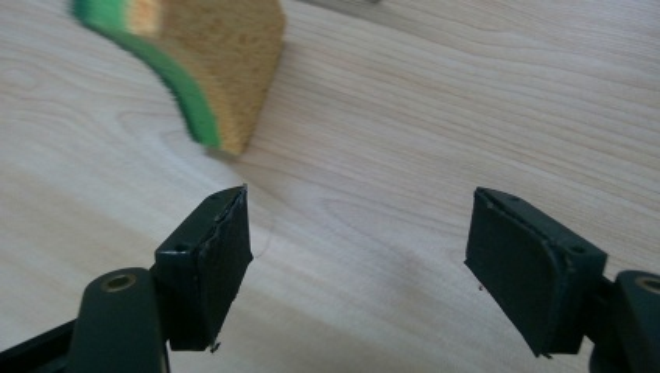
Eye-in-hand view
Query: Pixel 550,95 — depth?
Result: 17.2 cm
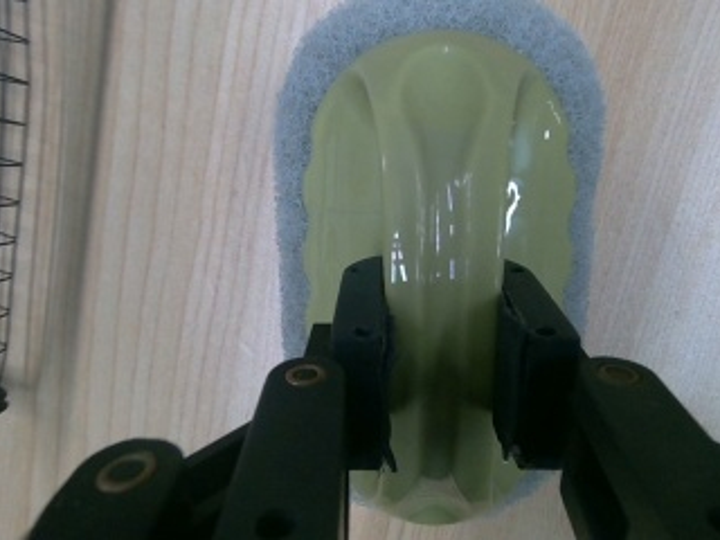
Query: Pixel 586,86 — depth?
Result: 13.0 cm
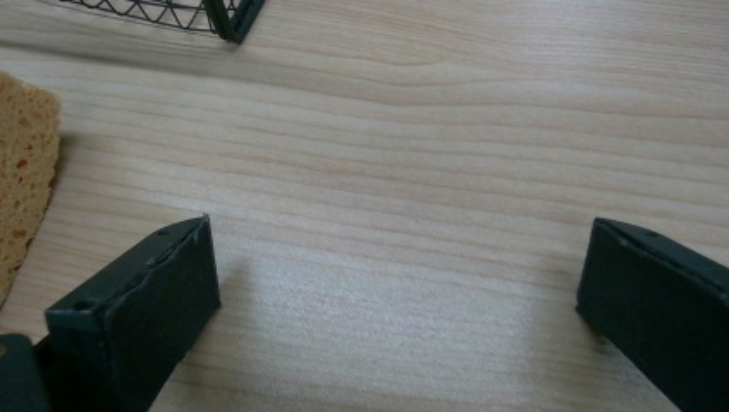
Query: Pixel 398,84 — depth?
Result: 12.9 cm
